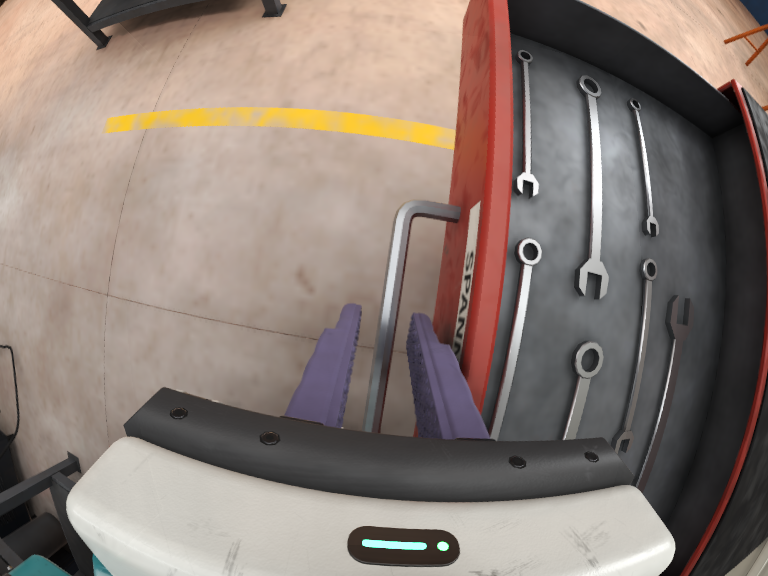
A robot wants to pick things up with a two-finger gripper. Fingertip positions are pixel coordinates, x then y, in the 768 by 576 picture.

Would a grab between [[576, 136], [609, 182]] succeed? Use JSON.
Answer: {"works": false, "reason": "slips"}

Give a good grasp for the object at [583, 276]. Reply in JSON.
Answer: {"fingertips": [[581, 165], [604, 178]]}

